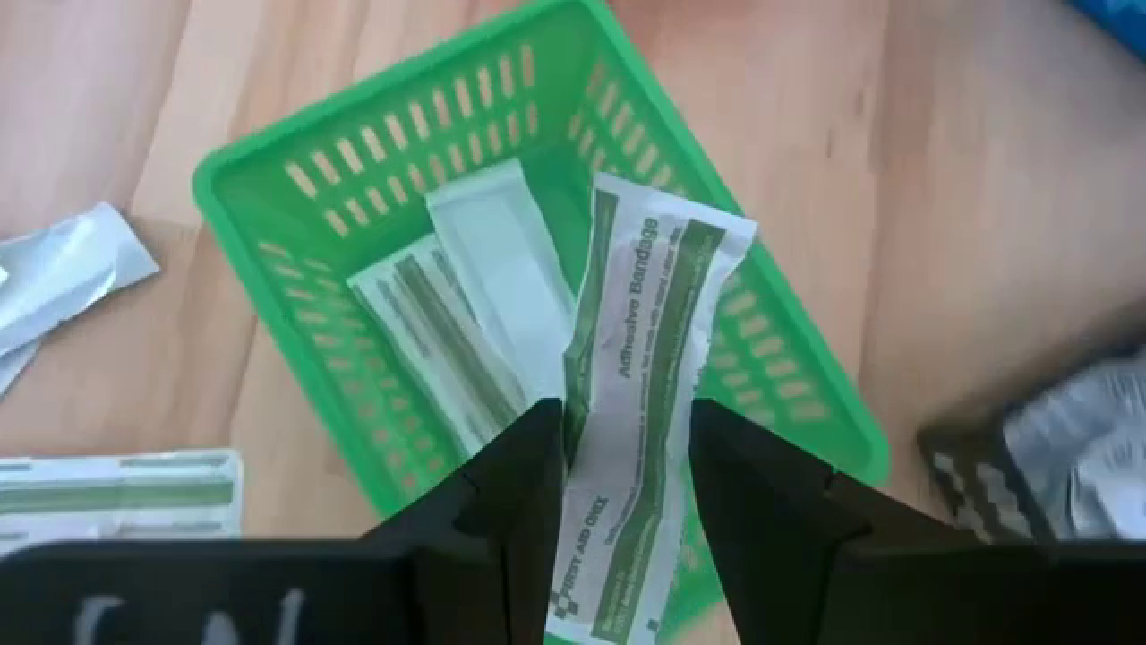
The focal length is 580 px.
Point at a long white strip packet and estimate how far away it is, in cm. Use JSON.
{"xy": [670, 244], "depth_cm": 10.3}
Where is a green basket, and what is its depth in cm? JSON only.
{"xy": [534, 90], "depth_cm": 17.3}
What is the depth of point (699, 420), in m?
0.10
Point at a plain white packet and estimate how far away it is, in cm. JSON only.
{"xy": [491, 230], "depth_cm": 18.8}
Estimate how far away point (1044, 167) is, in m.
0.23
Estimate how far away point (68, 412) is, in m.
0.17
